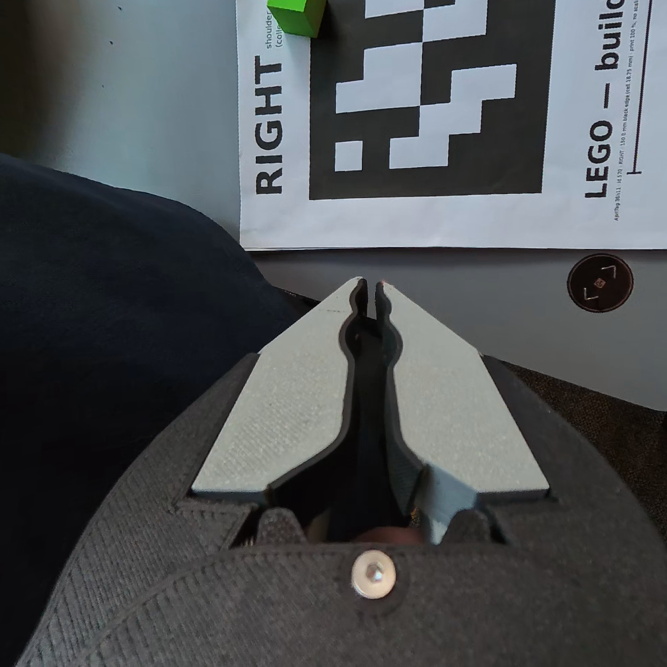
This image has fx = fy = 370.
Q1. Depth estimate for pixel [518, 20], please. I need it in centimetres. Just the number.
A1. 20.0

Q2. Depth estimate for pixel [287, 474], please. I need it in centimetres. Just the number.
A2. 6.8

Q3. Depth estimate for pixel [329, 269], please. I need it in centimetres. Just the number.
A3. 26.0

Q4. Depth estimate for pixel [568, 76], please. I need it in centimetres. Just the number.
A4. 19.5

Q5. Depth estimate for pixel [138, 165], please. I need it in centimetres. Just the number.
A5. 30.2

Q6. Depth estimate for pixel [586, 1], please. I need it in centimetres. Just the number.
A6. 18.7

